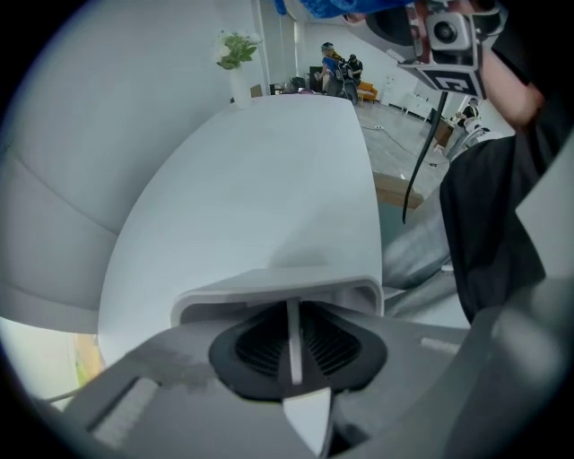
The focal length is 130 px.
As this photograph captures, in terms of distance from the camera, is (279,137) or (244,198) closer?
(244,198)

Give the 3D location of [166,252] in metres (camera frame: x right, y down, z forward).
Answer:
(-0.226, 0.035, 0.194)

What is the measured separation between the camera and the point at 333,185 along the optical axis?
0.219 meters

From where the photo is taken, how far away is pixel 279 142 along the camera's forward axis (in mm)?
271

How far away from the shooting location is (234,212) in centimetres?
21.0

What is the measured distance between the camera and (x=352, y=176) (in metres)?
0.224

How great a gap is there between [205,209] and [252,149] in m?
0.167

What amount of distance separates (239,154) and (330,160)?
0.196m

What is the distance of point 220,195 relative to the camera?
0.226m

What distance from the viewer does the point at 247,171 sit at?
9.53 inches

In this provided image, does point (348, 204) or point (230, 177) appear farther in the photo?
point (230, 177)

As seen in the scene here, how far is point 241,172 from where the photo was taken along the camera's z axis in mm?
243

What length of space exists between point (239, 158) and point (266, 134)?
9.7cm

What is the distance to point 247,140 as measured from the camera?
28.4 cm

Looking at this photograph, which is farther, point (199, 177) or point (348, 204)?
point (199, 177)

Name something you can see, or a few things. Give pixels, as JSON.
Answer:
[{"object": "white box", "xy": [279, 290]}]

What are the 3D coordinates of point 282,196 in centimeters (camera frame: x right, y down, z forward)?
(-1.5, -5.9, 21.5)

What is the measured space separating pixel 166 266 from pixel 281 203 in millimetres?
230
